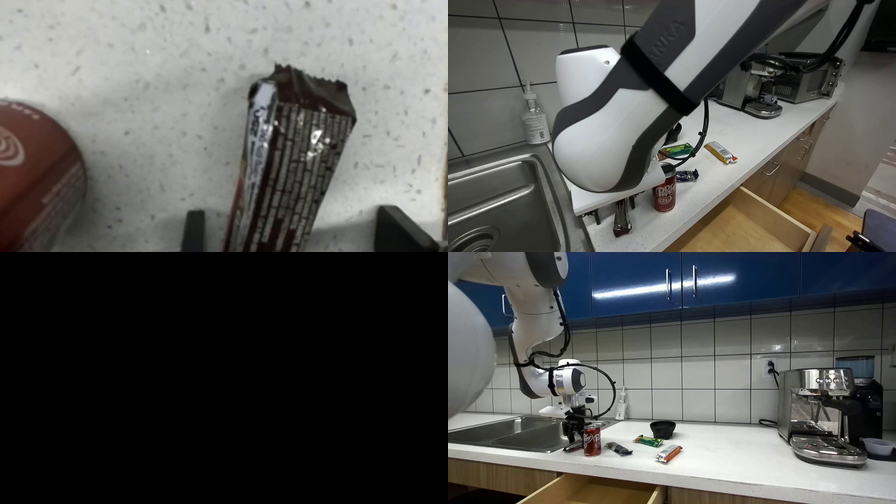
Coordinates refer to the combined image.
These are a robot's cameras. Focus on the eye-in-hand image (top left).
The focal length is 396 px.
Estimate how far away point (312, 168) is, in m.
0.127
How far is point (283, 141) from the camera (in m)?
0.124
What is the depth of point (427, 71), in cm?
14.1
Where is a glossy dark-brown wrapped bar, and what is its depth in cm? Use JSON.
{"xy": [292, 184], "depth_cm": 12.8}
